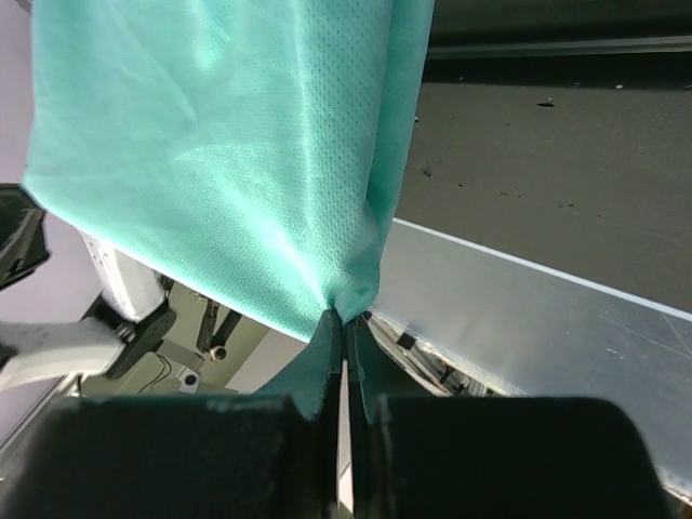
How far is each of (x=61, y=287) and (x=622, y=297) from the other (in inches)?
31.65

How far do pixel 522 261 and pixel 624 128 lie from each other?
120mm

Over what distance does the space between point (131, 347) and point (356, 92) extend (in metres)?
0.58

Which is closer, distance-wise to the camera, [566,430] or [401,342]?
[566,430]

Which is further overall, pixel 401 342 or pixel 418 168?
pixel 401 342

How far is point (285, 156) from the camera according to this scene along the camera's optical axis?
0.15m

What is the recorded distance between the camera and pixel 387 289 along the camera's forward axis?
52.9cm

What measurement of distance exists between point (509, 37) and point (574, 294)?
6.17 inches

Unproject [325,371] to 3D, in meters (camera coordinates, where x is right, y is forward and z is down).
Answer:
(-0.005, 0.090, 0.023)

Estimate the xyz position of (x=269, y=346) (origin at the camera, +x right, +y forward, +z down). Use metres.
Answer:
(-0.522, 2.743, 0.533)

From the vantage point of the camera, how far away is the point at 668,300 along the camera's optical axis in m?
0.19

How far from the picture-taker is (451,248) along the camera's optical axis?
0.30 m

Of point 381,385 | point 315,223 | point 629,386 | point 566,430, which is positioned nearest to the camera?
point 566,430

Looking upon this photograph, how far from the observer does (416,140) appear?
0.21 m

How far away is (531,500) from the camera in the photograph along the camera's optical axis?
0.03m

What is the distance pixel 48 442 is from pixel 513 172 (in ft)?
0.63

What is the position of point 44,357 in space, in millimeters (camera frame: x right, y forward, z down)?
(-331, 454, 101)

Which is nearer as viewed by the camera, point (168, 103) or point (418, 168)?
point (168, 103)

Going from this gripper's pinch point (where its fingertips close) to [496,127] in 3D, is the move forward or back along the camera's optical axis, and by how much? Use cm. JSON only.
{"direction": "forward", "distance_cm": 2.2}

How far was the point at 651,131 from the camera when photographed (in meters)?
0.13

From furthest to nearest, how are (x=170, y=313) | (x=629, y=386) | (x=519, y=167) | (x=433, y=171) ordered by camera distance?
(x=170, y=313) > (x=629, y=386) > (x=433, y=171) > (x=519, y=167)

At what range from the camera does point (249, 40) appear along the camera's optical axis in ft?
0.50

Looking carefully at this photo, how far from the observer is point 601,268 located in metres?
0.20

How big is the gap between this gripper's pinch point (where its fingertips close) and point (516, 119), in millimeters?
100

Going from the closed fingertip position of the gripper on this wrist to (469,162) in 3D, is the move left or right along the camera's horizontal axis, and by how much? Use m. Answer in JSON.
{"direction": "right", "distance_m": 0.059}

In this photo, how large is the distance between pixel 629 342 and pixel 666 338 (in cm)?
3.0

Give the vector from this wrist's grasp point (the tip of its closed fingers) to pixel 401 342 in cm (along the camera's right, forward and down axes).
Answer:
(8.7, 55.8, 11.1)
